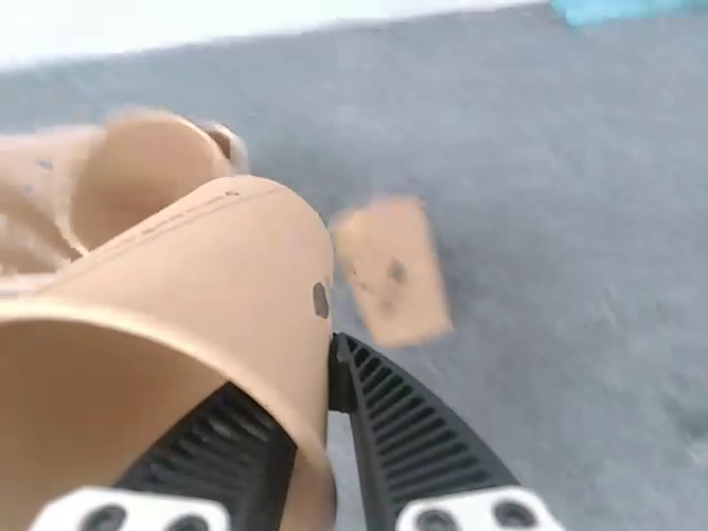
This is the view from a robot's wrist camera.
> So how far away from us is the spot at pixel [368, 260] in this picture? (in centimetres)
Looks like 32.3 cm.
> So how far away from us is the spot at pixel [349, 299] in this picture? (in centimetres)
Looks like 37.5 cm.
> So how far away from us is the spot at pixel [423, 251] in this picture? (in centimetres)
Looks like 32.5 cm.
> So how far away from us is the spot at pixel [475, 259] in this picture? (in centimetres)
Looks like 38.1 cm.
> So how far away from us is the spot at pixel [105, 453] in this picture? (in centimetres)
Looks like 13.2 cm.
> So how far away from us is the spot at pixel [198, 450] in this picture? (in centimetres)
Looks like 8.9 cm.
